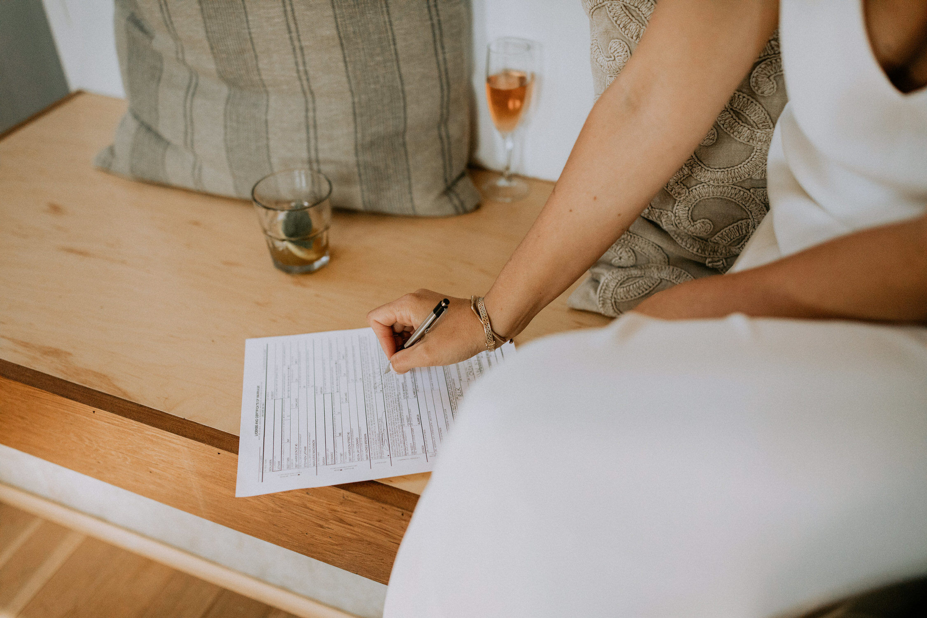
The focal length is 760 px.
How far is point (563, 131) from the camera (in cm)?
95.3
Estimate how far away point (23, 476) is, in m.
1.04
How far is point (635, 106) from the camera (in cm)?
61.9
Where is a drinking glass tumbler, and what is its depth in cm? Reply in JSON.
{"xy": [295, 218], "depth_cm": 80.4}
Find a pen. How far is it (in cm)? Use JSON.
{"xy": [424, 326], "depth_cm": 65.5}
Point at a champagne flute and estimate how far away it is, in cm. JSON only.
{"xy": [509, 105], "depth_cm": 86.9}
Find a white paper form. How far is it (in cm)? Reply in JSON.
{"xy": [341, 411], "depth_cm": 66.9}
